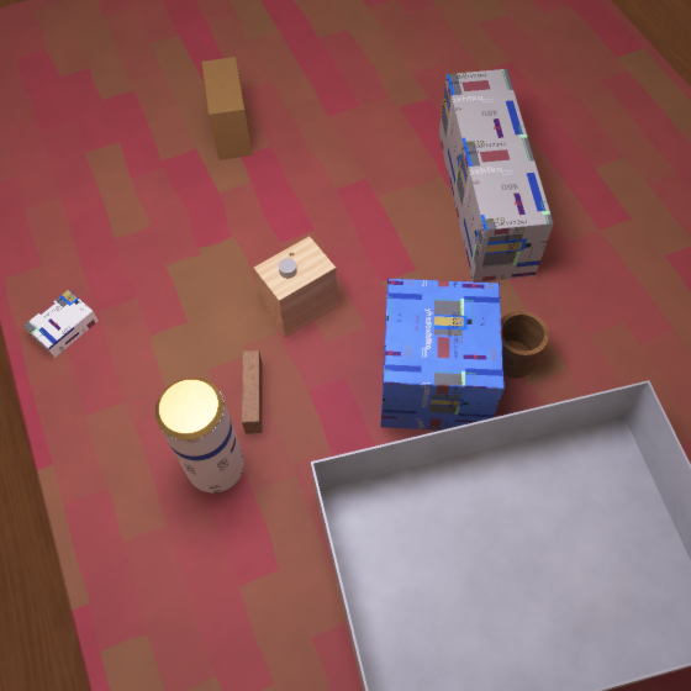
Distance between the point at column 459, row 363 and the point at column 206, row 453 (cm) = 22.2
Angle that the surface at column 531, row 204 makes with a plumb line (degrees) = 90
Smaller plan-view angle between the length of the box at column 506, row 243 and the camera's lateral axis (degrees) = 84
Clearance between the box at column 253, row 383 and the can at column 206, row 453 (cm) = 1.4
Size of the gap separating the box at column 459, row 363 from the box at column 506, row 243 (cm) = 6.3
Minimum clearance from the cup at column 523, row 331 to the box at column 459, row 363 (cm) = 0.4
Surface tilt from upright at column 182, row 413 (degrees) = 90
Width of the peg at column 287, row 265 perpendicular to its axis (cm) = 1.7
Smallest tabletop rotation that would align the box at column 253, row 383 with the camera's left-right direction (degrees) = 87
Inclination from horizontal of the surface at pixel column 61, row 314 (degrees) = 0
